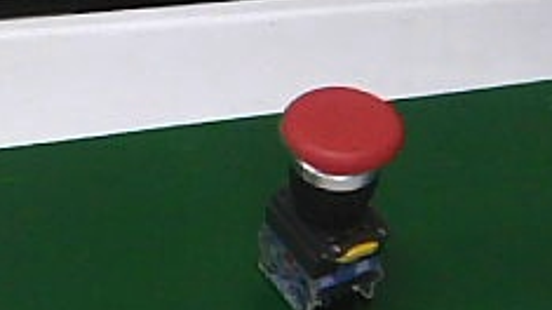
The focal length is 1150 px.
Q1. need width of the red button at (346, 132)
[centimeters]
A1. 3.7 centimeters

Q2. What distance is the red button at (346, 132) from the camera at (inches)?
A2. 13.8 inches

